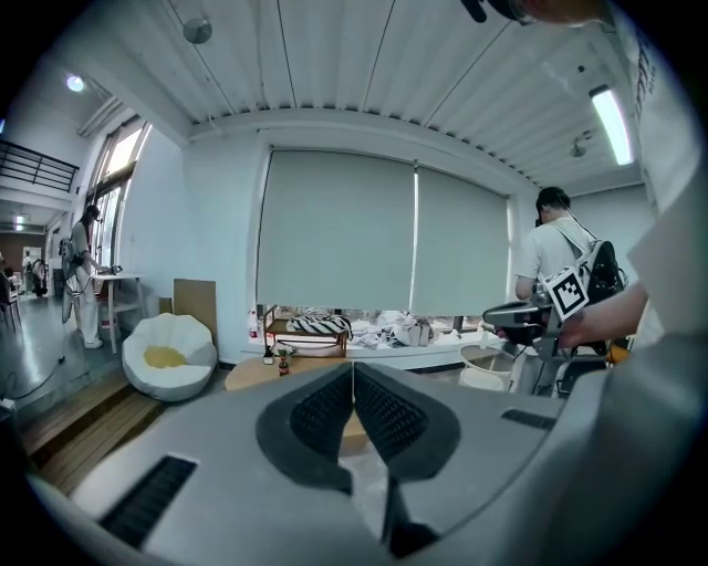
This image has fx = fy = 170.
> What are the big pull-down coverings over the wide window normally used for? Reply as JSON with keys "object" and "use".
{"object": "roller blinds", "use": "blocking sunlight and giving privacy"}
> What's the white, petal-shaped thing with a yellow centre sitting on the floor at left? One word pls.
Seat
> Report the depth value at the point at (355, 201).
172 centimetres
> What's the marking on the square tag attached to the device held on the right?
Black-and-white fiducial marker pattern
